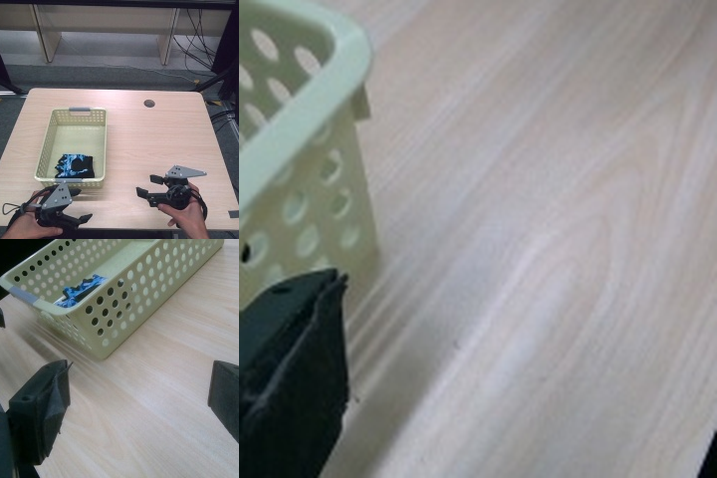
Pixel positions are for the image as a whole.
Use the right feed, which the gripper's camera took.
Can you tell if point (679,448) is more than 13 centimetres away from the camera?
Yep.
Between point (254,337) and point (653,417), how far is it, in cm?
Around 13.4 centimetres.
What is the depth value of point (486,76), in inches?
Around 10.5 inches.
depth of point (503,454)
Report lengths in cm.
Around 16.7 centimetres.
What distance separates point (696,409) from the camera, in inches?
Around 6.9 inches.
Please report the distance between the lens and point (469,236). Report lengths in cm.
Around 21.3 centimetres.
